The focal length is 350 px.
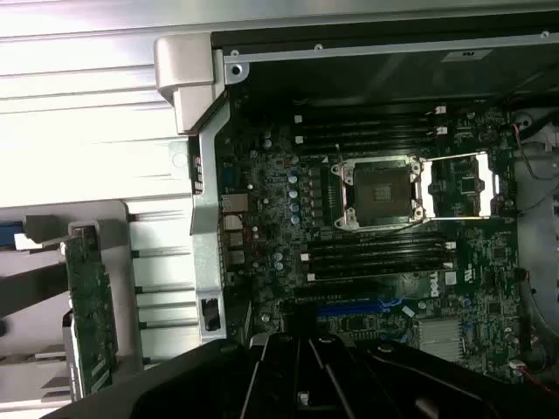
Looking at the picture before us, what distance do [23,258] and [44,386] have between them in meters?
0.14

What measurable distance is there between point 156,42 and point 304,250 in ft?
0.72

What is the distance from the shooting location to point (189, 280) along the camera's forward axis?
0.37 meters

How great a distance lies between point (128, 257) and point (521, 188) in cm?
42.7

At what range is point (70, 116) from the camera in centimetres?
36.7

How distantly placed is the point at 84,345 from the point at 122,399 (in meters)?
0.27

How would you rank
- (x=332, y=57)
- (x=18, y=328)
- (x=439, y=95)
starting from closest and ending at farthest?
(x=332, y=57) → (x=439, y=95) → (x=18, y=328)

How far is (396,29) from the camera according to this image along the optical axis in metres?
0.20

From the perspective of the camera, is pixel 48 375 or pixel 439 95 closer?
pixel 439 95

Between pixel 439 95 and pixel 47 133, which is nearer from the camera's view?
pixel 439 95

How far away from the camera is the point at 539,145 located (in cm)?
37.3

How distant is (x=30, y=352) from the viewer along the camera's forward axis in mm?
368

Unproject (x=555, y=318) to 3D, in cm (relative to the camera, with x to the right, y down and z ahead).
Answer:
(29.8, 11.3, 36.6)

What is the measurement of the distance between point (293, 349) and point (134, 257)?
315 mm

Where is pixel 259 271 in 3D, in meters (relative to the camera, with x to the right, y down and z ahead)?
(-0.019, 0.060, 0.357)

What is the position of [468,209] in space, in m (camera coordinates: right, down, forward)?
(0.199, -0.005, 0.357)

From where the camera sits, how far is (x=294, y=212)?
0.35 metres

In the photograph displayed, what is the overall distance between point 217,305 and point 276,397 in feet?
0.46

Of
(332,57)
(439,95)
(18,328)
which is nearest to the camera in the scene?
(332,57)

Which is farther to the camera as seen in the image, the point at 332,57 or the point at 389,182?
the point at 389,182

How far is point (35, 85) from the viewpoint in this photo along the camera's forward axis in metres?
0.36

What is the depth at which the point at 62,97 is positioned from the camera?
366 mm

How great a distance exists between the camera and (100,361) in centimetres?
32.0
